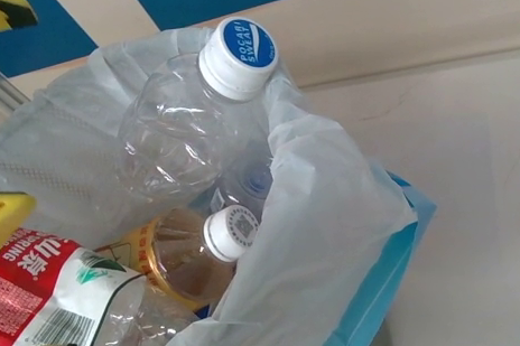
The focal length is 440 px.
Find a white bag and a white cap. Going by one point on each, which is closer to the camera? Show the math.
White bag: pixel (304, 314), depth ≈ 17.3 cm
White cap: pixel (228, 234), depth ≈ 24.6 cm
Comparison: 17.3 < 24.6
Answer: white bag
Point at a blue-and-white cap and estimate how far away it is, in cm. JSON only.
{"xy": [237, 54], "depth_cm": 18.5}
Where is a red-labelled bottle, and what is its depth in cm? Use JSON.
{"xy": [12, 289], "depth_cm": 22.8}
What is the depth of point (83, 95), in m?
0.309
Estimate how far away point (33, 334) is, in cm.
21.9
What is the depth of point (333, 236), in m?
0.171
